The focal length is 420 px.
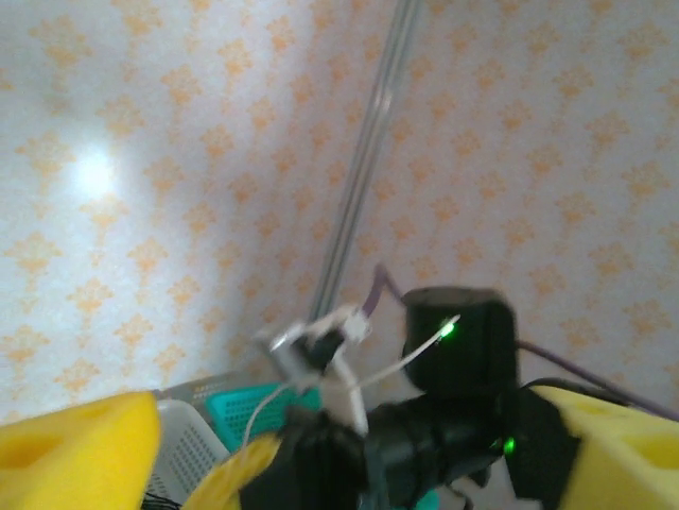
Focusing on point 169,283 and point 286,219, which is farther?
point 286,219

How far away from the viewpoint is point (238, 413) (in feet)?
2.502

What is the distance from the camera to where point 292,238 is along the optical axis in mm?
828

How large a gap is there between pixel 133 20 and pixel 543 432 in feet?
1.932

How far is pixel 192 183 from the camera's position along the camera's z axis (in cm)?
62.6

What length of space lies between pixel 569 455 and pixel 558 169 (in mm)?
695

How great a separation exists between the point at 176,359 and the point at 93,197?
0.320 m

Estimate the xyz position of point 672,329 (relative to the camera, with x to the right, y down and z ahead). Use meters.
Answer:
(0.476, 0.104, 0.583)

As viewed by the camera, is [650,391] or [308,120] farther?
[308,120]

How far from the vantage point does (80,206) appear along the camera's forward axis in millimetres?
522

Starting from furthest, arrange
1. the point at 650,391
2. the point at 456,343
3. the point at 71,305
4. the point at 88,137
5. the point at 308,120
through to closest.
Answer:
the point at 308,120, the point at 650,391, the point at 71,305, the point at 88,137, the point at 456,343

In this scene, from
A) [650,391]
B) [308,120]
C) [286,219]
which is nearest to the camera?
[650,391]

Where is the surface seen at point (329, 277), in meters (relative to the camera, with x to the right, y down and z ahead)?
(-0.011, 0.048, 0.923)

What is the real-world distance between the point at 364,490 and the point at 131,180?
503 millimetres

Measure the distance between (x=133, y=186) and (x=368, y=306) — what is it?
1.713 feet

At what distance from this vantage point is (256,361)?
2.890 ft

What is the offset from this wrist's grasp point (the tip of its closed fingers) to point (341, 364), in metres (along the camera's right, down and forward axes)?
(0.003, 0.028, 0.146)

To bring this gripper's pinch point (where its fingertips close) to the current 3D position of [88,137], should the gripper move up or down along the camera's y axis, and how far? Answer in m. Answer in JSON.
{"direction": "up", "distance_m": 0.178}

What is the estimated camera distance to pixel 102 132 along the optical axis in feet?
1.675

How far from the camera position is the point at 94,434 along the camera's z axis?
7.5cm

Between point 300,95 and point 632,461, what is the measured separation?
73.3 centimetres

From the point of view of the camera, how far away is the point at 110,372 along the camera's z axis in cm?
63.4

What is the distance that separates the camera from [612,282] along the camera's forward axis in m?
0.625

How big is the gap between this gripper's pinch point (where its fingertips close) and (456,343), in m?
0.177

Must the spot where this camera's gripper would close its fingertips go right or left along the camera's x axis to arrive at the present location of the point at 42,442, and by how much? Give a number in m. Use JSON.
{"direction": "left", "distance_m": 0.052}

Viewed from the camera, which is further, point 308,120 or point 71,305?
point 308,120

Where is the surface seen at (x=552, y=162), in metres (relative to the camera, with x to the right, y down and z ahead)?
(0.355, -0.153, 0.675)
